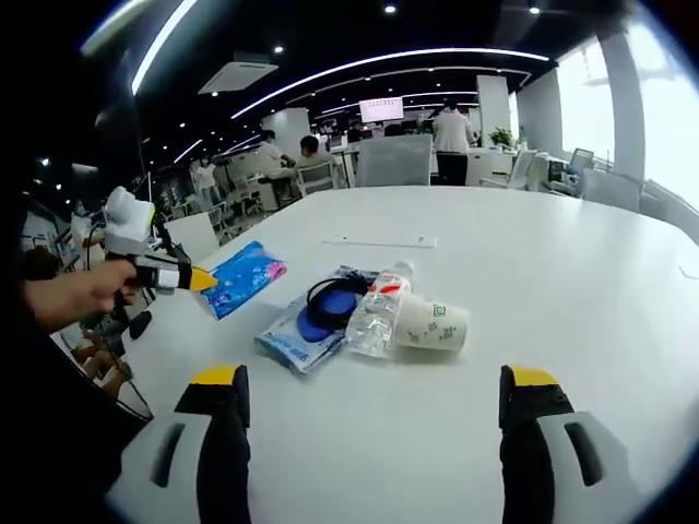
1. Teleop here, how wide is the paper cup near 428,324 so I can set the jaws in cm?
5cm
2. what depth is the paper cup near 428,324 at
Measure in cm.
25cm
